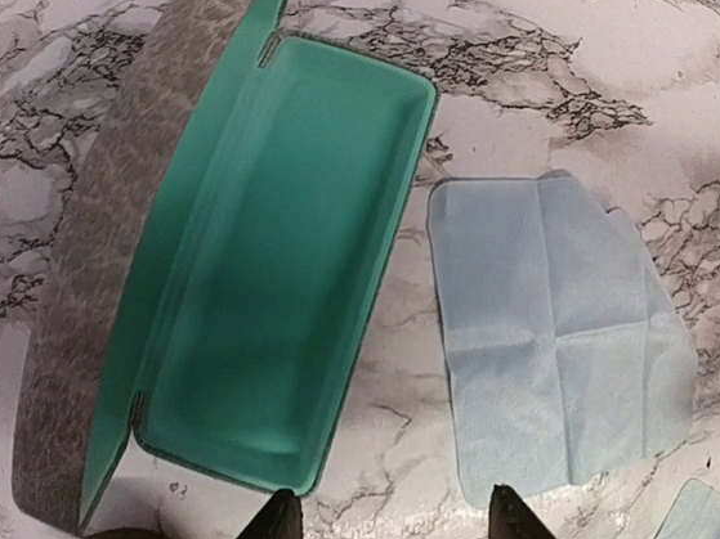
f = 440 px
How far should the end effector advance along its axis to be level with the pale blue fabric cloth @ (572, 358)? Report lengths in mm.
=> Something like 82 millimeters.
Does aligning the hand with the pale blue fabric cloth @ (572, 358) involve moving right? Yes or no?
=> Yes.
